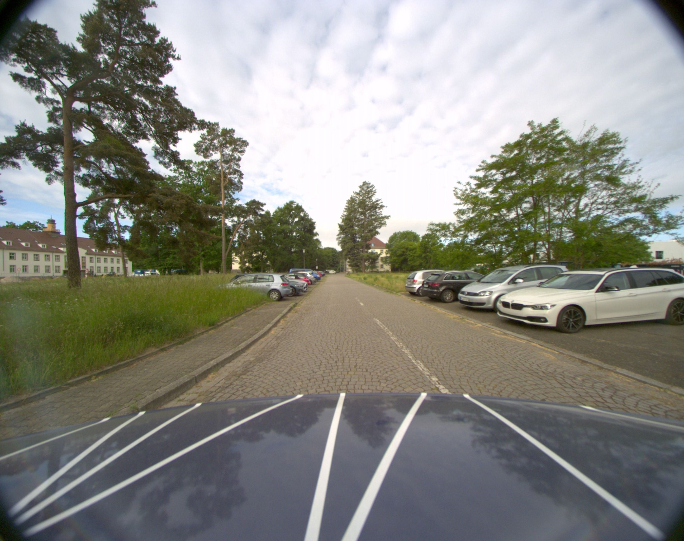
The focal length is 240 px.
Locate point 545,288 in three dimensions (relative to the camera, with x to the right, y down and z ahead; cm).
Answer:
(597, 46, 708)

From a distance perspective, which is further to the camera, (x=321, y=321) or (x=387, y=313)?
(x=387, y=313)

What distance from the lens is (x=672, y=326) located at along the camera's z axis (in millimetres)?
5798

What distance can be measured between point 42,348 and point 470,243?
1852cm

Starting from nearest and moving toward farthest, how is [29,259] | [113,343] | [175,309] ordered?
[113,343], [175,309], [29,259]

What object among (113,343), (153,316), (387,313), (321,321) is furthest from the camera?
(387,313)

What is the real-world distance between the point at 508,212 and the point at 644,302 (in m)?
12.0

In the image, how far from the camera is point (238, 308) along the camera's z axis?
861 centimetres

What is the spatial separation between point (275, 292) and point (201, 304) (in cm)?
529

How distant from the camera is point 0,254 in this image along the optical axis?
69.0m

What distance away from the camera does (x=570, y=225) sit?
12.7 meters

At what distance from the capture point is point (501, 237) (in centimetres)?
1719

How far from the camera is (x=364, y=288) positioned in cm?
2043

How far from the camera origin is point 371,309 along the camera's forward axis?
1010cm

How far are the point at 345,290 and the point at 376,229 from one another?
56.7 metres

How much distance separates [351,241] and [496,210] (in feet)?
205

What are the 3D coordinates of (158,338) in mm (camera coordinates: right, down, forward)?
(-3786, 1340, 4929)

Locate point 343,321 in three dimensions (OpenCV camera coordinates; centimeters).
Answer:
(2, 158, 785)

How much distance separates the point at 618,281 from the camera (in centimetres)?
594

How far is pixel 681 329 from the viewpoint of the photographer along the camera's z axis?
5.76 meters

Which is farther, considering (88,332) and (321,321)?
(321,321)

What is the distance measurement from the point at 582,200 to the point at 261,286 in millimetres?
19864

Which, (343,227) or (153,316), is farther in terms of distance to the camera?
(343,227)
